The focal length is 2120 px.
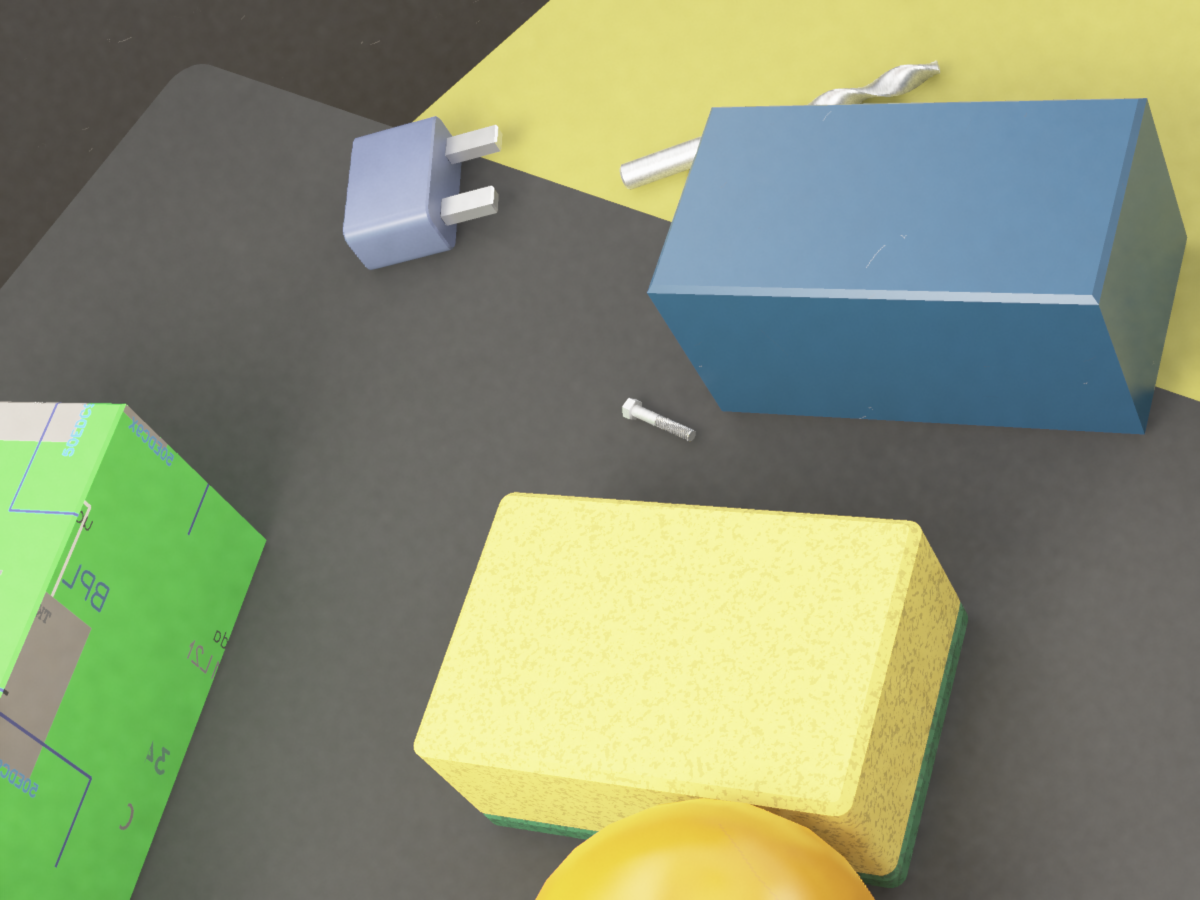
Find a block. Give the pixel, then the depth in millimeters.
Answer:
(928,262), 445 millimeters

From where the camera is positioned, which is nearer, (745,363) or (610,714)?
(610,714)

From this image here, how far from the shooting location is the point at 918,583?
16.79 inches

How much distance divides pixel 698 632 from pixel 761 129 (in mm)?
123

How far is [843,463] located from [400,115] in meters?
0.459

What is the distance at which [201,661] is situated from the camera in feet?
1.723

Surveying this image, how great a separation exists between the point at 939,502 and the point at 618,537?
0.076 m

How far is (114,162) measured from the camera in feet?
2.158

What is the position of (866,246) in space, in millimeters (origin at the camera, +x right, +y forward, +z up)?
(57, 454, 44)

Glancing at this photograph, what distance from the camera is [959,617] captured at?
45.1 centimetres

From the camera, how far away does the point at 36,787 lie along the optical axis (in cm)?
47.4

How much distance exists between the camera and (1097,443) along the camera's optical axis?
0.467 m

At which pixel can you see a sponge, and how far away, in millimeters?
[699,670], 428 millimeters

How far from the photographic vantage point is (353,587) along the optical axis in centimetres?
52.9

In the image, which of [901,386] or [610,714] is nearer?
[610,714]

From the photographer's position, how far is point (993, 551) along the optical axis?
46.3cm

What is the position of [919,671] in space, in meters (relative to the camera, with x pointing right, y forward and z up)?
(0.065, 0.430, -0.045)

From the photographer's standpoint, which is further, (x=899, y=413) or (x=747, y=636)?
(x=899, y=413)

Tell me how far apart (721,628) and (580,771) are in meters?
0.041
